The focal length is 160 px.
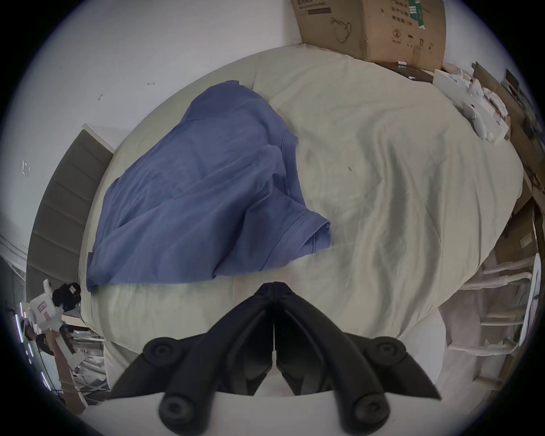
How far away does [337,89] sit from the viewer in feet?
0.798

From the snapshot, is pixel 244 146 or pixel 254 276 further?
pixel 244 146

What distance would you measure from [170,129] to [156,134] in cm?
9.6

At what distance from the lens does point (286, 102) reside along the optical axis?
10.05 inches

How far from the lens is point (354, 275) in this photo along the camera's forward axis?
12.9 centimetres

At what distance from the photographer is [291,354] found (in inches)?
2.78

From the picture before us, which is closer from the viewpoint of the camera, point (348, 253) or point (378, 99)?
point (348, 253)

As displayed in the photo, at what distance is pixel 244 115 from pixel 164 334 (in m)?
0.371

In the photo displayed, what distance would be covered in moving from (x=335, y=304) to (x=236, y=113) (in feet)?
1.082

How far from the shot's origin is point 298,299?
3.22 inches

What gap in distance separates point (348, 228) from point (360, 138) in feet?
0.434

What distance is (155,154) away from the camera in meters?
0.330

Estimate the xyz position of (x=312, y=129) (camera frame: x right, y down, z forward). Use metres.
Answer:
(0.059, -0.130, 0.209)

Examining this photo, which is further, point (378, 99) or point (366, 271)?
point (378, 99)

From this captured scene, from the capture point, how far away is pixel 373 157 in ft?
0.540

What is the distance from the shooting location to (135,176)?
1.094ft

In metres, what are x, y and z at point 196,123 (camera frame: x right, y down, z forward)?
(-0.170, -0.212, 0.294)

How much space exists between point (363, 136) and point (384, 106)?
11.8 centimetres

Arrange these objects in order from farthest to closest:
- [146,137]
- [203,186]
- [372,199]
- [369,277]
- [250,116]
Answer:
[146,137], [250,116], [203,186], [372,199], [369,277]

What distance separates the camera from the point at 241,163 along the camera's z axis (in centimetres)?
19.8

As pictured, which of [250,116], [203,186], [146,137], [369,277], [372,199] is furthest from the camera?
[146,137]

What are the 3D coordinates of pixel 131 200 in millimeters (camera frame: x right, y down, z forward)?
(-340, -42, 292)

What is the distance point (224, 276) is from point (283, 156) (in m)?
0.157
